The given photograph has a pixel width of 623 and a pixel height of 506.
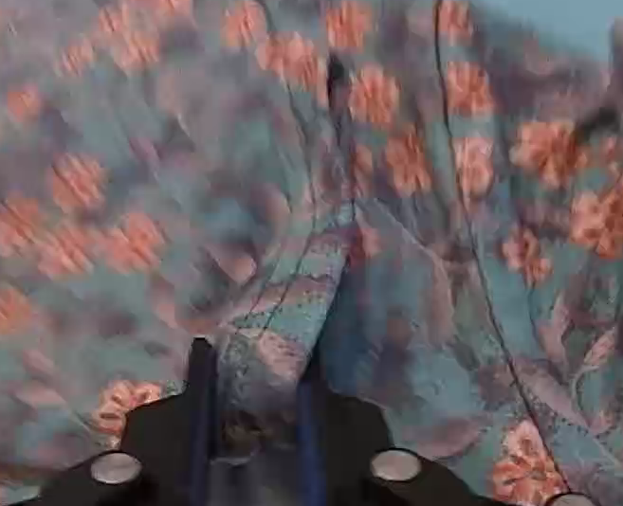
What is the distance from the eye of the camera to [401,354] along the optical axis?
142 millimetres

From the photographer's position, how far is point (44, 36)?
24.5 centimetres

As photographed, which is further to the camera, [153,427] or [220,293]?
[220,293]

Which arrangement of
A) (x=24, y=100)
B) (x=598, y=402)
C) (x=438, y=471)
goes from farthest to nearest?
(x=24, y=100)
(x=598, y=402)
(x=438, y=471)

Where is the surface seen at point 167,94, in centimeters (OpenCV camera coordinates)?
(-5.3, -5.8, 20.4)

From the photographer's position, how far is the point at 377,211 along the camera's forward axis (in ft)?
0.531

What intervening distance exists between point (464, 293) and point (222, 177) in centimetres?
8.4

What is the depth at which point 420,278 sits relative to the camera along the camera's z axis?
150mm

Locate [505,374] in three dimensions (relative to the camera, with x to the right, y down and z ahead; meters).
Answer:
(0.046, 0.029, 0.130)

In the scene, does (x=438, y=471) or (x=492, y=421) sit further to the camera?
(x=492, y=421)

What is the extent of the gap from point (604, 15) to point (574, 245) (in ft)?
0.330

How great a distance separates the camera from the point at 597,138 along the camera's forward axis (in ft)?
0.473

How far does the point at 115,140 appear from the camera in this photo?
0.660ft

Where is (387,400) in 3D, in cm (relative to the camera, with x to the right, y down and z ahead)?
(1.9, 3.6, 13.7)

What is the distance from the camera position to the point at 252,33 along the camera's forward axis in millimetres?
204

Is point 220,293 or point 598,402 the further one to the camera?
point 220,293

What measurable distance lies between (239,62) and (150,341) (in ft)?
0.341

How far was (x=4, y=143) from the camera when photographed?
0.219 metres

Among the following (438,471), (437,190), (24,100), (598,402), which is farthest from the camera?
(24,100)

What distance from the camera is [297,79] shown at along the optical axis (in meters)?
0.191

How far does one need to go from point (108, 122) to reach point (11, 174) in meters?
0.047

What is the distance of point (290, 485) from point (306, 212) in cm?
7.6

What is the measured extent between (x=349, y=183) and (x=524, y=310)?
0.205 feet
